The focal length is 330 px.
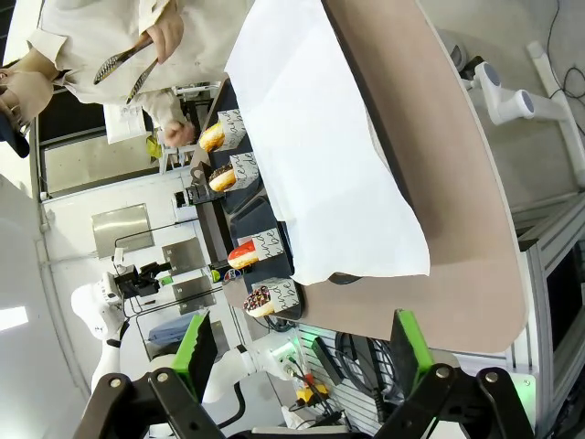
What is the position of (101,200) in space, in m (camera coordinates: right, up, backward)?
(-1.971, 0.308, -3.145)

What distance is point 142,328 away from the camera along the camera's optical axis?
116.12 inches

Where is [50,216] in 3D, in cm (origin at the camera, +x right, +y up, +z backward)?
(-252.2, 14.5, -293.0)

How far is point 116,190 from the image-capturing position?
10.541 feet

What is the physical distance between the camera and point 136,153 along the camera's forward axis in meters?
3.278

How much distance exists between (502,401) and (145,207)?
11.790 feet

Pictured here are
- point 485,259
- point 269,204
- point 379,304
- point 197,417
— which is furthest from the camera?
point 269,204

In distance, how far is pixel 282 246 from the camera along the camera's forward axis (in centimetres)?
62.9

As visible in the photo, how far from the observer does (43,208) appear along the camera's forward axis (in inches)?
113.78

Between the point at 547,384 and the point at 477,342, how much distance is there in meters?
0.125

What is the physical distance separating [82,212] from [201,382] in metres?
3.653

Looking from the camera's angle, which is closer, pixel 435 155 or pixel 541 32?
pixel 435 155

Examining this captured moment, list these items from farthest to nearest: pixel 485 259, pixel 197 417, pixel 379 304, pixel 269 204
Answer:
pixel 269 204 > pixel 379 304 > pixel 485 259 > pixel 197 417

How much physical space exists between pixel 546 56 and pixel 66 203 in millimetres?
3887

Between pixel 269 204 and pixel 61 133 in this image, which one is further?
pixel 61 133

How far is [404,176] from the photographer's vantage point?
0.348m

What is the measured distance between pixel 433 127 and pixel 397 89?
0.202 feet

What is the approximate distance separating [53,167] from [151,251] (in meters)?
1.466

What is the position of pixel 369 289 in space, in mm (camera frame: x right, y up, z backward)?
(116, -84, -458)

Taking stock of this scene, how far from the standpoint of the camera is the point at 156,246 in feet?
10.844

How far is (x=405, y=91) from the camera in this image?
0.311 metres

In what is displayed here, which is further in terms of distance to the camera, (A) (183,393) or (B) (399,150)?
(B) (399,150)

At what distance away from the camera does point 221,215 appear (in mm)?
898
